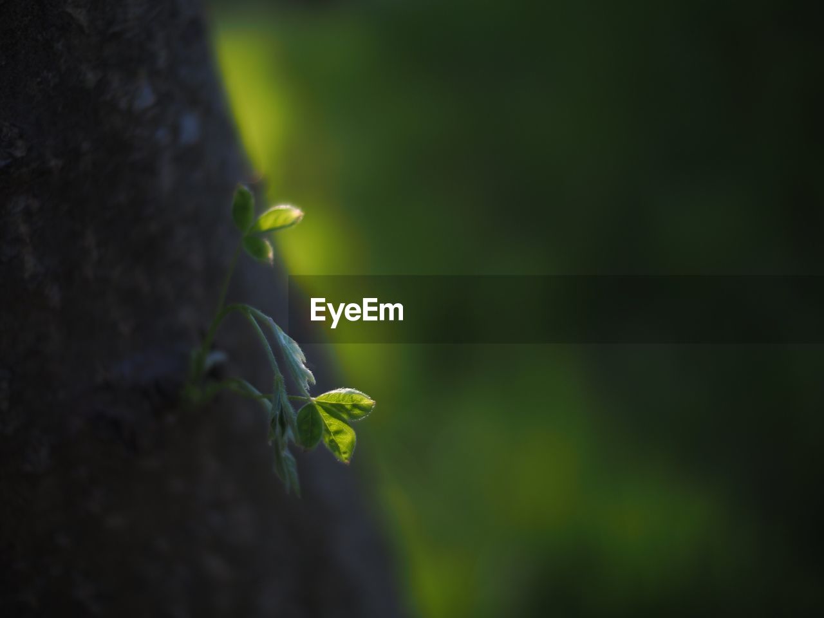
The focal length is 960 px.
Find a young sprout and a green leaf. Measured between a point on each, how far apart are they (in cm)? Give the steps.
Young sprout: pixel (278, 402), depth ≈ 20.1 cm
Green leaf: pixel (293, 358), depth ≈ 19.9 cm
Difference in the image plane ≈ 1.0 cm
Depth difference = 20.1 - 19.9 = 0.2 cm
Straight-line distance = sqrt(difference in the image plane^2 + depth difference^2) = sqrt(1.0^2 + 0.2^2) = 1.0 cm
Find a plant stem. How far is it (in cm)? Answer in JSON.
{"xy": [228, 279], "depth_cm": 23.8}
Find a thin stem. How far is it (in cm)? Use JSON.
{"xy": [210, 340], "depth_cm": 23.8}
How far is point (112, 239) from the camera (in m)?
0.233
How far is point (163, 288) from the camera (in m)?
0.249
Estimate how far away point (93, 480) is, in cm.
24.7
